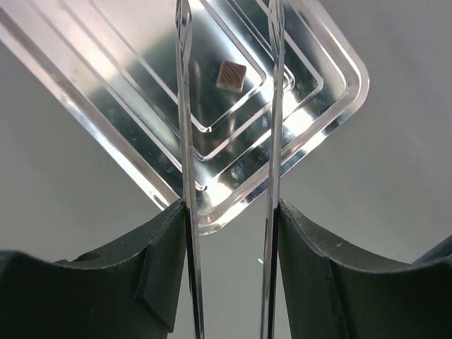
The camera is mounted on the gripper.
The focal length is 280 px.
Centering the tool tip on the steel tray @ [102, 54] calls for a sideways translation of 129 mm left.
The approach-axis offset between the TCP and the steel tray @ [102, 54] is 180 mm.
